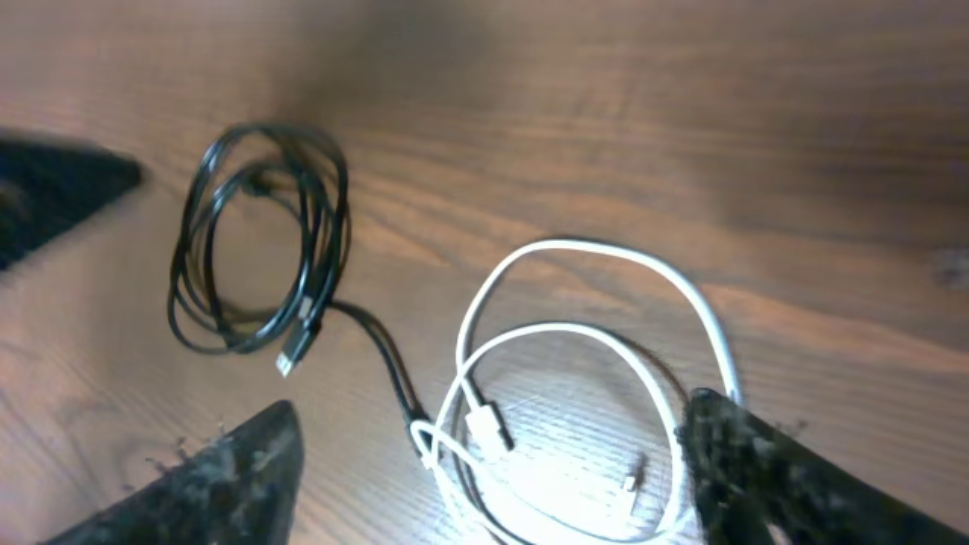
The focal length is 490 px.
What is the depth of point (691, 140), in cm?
22.2
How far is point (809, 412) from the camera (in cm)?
19.2
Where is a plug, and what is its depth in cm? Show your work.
Pixel: (486, 424)
Edges: (477, 408), (501, 455)
Apparent span = √((501 - 477)² + (455 - 408)²) = 53 px
True span ≈ 2.6 cm
Distance from the camera = focal length × true span / apparent span = 490 × 2.6 / 53 = 24.0 cm
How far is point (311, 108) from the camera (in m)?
0.336
